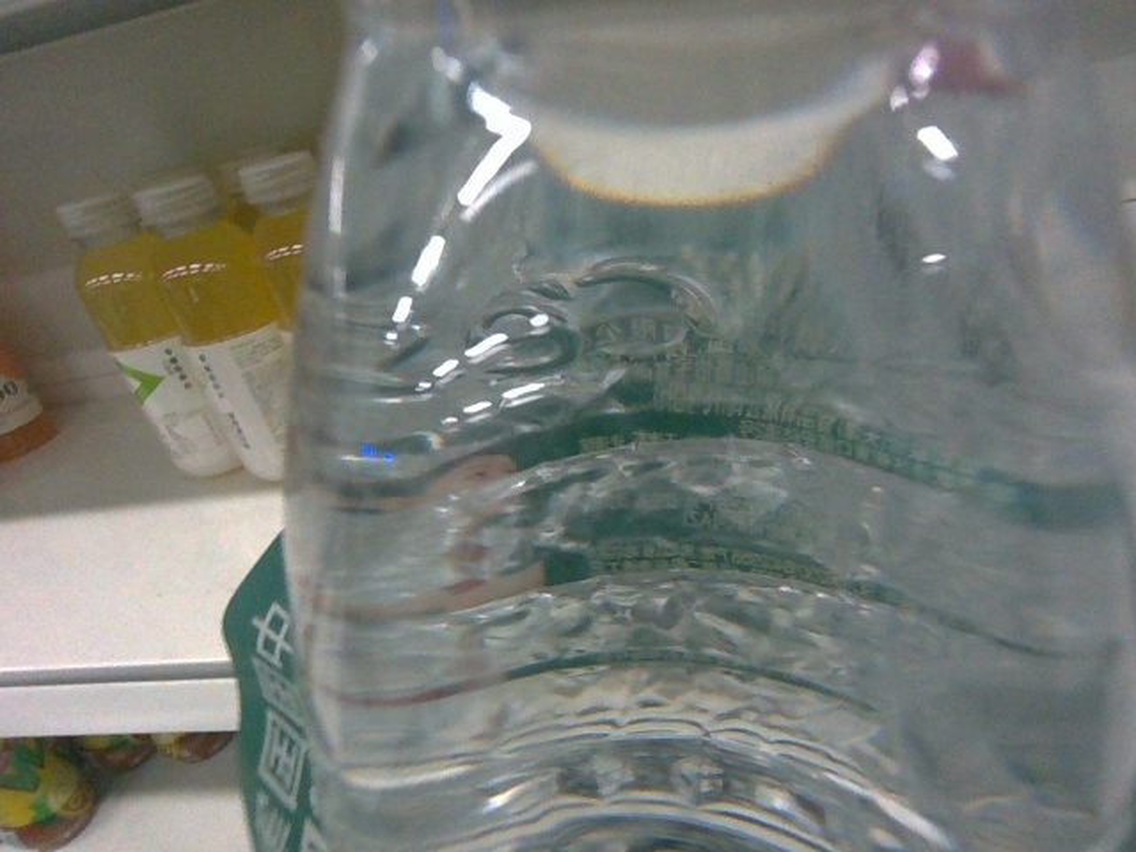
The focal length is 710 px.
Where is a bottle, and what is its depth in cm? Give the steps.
Pixel: (116, 279)
Edge pixels: (92, 198), (194, 475)
Apparent span = √((194 − 92)² + (475 − 198)²) = 295 px
Physical span ≈ 17.7 cm
Depth = focal length × physical span / apparent span = 710 × 17.7 / 295 = 42.6 cm
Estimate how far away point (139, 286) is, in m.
0.41
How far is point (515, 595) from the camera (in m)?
0.14
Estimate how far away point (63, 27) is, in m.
0.47
